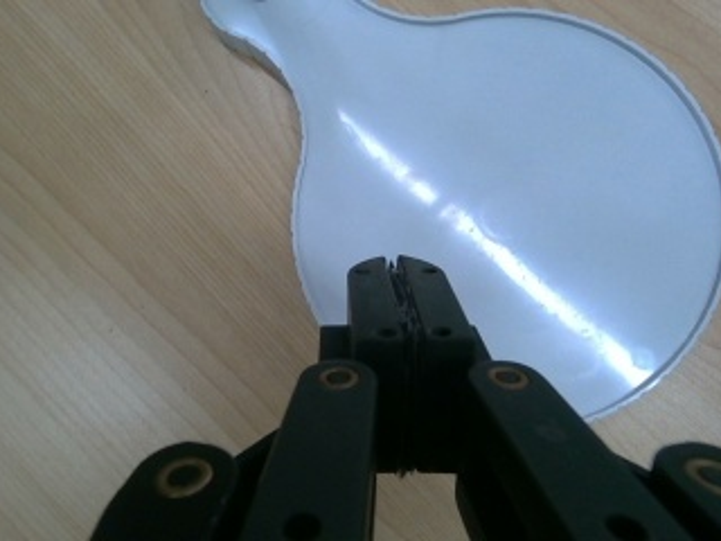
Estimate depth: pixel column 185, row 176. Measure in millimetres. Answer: 219mm.
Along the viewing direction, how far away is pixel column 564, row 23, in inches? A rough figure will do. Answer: 8in.
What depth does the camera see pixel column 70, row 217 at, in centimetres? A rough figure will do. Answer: 22cm.
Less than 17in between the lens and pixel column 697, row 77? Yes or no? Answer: Yes.
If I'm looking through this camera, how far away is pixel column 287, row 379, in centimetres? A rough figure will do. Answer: 21cm.
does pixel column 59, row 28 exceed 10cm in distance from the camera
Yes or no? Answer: Yes.
